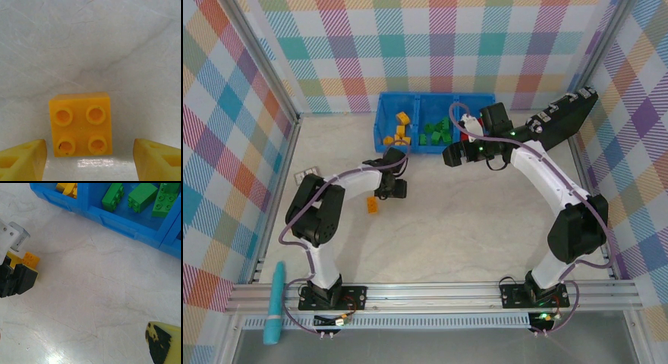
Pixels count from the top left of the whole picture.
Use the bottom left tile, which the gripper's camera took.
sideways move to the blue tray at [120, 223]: Right: 0.085 metres
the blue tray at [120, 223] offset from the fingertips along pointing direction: 0.197 metres
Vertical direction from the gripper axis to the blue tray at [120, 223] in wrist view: Up
